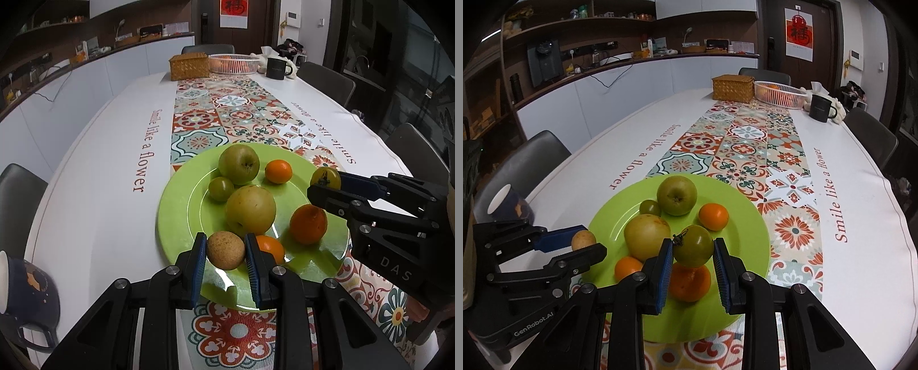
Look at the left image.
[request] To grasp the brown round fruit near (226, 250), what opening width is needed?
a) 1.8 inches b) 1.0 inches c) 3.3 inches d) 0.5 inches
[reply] b)
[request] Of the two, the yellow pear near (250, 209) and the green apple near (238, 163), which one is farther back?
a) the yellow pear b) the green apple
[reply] b)
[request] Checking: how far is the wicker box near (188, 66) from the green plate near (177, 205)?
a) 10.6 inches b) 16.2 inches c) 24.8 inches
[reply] c)
